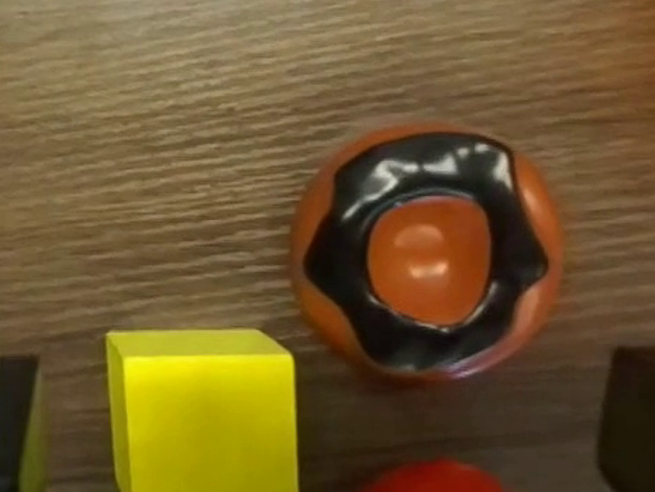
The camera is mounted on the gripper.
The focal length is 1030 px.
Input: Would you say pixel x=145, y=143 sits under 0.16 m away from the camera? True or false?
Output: false
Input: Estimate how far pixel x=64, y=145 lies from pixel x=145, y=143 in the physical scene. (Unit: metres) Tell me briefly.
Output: ~0.021 m
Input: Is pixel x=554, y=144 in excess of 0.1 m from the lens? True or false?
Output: true
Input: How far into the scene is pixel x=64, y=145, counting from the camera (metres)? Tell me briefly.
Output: 0.250 m or so.
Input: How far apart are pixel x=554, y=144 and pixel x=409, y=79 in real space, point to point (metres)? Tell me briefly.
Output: About 0.036 m, straight-line.
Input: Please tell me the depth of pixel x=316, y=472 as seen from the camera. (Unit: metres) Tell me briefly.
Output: Approximately 0.262 m.
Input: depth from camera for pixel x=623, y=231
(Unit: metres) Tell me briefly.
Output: Depth: 0.255 m.
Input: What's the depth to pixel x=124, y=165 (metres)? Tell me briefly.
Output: 0.251 m.
